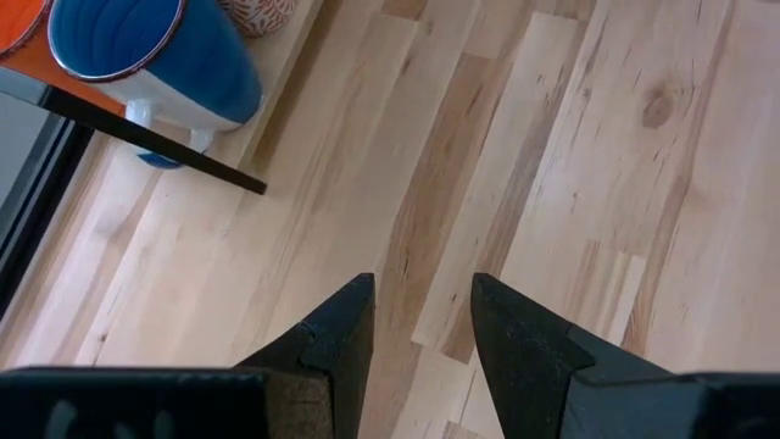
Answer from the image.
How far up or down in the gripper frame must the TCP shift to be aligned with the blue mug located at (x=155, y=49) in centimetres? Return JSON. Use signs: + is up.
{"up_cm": 7}

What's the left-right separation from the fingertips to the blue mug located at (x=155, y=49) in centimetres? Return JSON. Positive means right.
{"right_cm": -13}

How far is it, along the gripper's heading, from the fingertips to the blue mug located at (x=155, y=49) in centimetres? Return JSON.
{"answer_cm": 12}

